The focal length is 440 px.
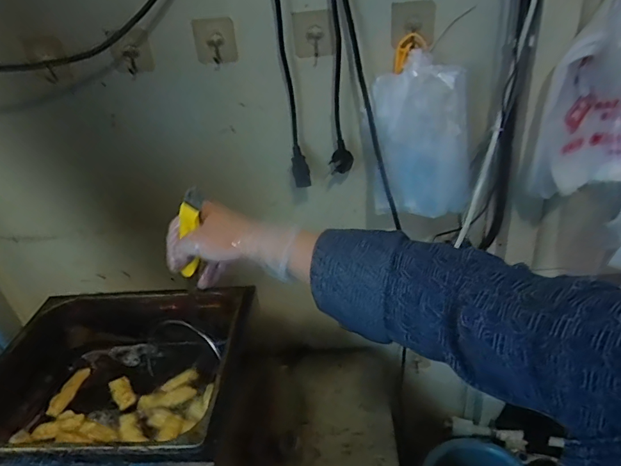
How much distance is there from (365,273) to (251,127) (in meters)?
0.368

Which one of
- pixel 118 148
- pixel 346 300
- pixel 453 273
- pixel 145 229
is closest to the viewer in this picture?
pixel 453 273

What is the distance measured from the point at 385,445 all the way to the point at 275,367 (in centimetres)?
23.5

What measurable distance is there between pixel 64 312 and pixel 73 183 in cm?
21.5

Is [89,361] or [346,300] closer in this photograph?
[346,300]

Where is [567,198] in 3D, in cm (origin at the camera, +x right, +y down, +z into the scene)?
(38.4, -5.2, 65.6)

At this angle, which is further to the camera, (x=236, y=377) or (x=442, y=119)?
(x=236, y=377)

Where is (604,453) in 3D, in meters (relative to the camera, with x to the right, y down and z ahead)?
(0.168, 0.126, 0.250)

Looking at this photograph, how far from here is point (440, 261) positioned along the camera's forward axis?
376 millimetres

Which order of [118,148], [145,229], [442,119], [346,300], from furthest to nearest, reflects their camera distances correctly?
[145,229]
[118,148]
[442,119]
[346,300]

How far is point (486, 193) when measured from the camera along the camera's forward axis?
0.690 m

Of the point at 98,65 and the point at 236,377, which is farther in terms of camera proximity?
the point at 236,377

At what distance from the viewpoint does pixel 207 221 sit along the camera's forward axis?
437 millimetres

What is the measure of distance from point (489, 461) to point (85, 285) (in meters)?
0.814

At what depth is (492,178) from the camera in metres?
0.670

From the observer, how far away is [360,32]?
0.577m

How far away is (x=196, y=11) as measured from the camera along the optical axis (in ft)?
1.914

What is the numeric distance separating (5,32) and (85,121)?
14.5cm

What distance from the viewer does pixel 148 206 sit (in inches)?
30.08

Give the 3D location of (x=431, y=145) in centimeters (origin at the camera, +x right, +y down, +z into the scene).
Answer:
(16.3, -11.7, 58.7)

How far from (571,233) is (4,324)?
1000mm

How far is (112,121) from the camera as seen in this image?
673 millimetres

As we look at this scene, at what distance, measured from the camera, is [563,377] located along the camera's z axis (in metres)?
0.284
